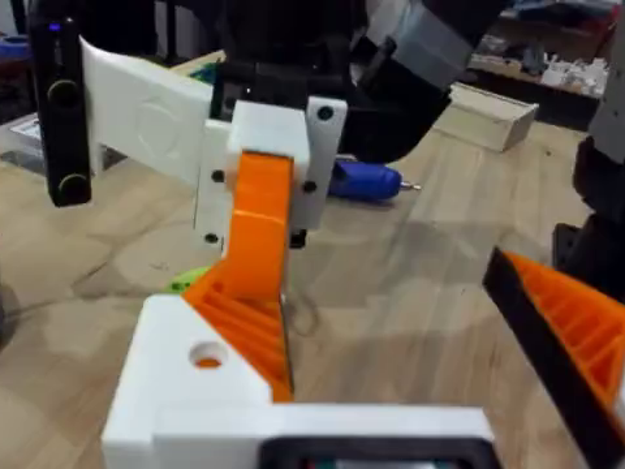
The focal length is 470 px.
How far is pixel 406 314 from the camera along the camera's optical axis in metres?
0.415

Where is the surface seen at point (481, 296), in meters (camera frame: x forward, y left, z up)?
(0.451, -0.154, -0.057)

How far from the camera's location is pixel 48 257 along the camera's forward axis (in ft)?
1.334

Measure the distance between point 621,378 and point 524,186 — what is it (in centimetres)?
58.3

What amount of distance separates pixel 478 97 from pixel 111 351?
2.281ft

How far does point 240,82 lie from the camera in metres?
0.218

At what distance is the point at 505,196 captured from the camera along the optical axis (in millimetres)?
621

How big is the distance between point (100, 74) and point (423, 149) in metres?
0.543

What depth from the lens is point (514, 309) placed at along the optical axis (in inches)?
6.29

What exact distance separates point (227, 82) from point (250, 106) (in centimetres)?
3.0

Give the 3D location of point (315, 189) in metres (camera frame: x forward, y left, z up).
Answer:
(0.234, -0.001, 0.022)

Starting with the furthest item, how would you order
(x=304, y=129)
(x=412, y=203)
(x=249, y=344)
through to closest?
1. (x=412, y=203)
2. (x=304, y=129)
3. (x=249, y=344)

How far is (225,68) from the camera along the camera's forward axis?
0.218m

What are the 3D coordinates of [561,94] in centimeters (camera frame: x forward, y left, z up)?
(186.5, -92.4, 52.1)

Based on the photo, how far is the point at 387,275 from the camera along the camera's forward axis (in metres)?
0.455

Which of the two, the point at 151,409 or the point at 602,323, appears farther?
the point at 602,323

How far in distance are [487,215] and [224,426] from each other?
0.540m

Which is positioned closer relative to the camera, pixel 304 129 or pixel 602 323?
pixel 602 323

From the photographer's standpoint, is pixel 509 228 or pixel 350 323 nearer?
pixel 350 323

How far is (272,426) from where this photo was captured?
85 mm

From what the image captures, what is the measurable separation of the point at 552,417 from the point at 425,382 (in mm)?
89

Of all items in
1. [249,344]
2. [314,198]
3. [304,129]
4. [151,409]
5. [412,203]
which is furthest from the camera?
[412,203]

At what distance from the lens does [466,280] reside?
1.531ft
